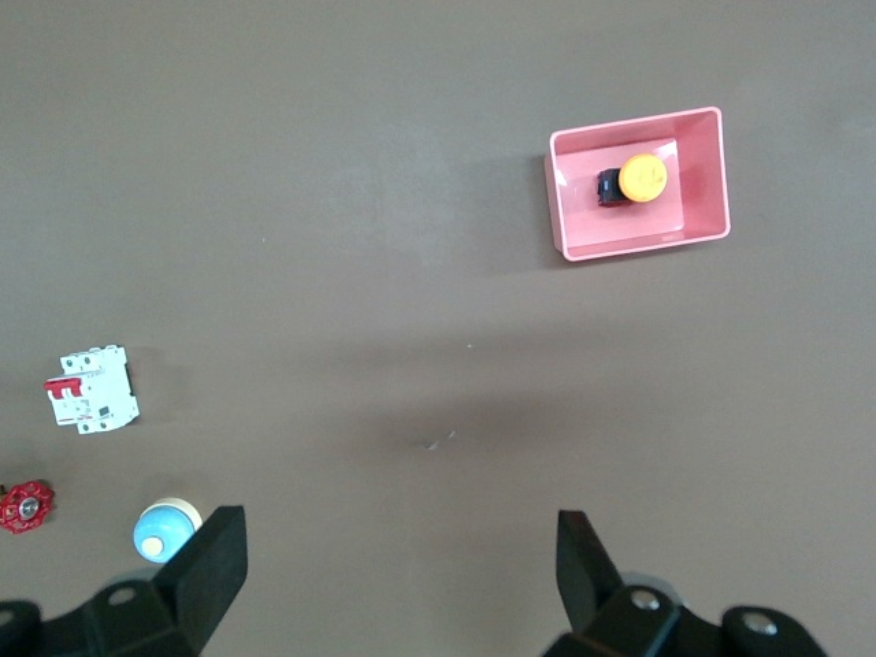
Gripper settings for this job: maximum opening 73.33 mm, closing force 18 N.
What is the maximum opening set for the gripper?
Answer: The maximum gripper opening is set to 73.33 mm.
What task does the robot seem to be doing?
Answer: The robot seems to be sorting small parts by picking them up and placing them in a bin.
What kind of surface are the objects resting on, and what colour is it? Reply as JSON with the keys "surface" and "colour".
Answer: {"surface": "plain flat surface", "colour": "grey"}
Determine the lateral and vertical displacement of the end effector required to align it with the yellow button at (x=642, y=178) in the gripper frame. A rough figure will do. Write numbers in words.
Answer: right eighteen centimetres, up fifteen centimetres
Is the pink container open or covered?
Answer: The pink container is open at the top.
